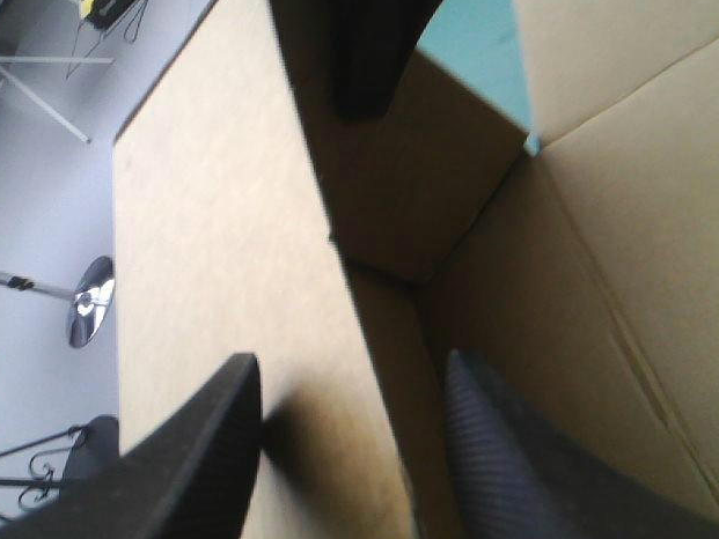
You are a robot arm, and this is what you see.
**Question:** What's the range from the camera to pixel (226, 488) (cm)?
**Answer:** 9.1 centimetres

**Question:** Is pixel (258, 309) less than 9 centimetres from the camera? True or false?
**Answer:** False

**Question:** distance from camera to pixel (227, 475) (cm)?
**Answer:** 9.2 centimetres

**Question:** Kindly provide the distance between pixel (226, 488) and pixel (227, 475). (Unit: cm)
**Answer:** 0.2 centimetres

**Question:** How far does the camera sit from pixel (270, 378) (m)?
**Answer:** 0.125 metres

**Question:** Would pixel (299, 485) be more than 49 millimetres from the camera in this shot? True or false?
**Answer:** True

